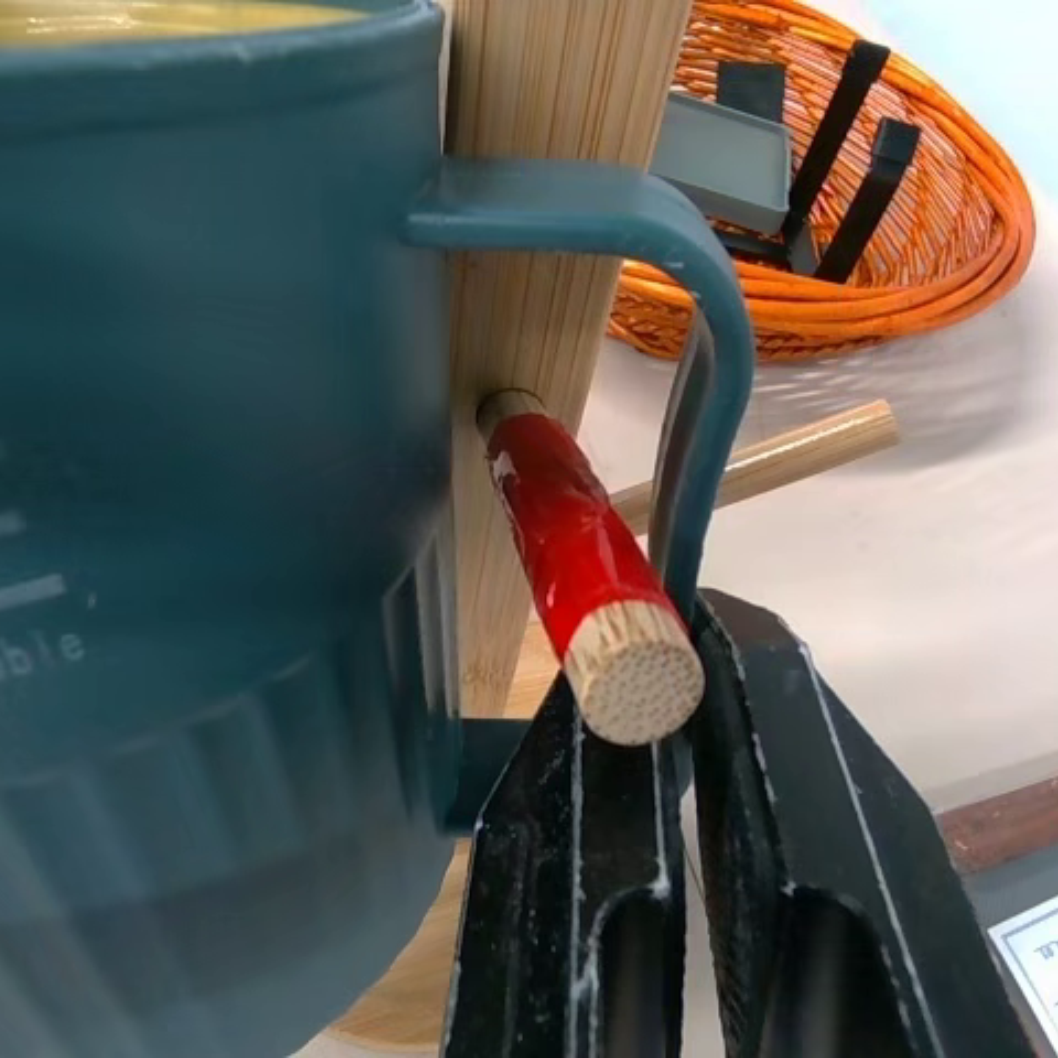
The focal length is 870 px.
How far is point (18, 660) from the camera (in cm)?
6.1
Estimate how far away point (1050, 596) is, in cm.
33.0
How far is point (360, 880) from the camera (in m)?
0.090
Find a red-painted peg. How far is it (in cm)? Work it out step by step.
Pixel: (578, 571)
Edges: (529, 588), (636, 541)
Size in the image = √((636 - 529)² + (588 - 541)²) = 117 px
Actual size ≈ 1.0 cm
Distance from the camera = focal length × actual size / size in the image = 870 × 1.0 / 117 = 7.4 cm
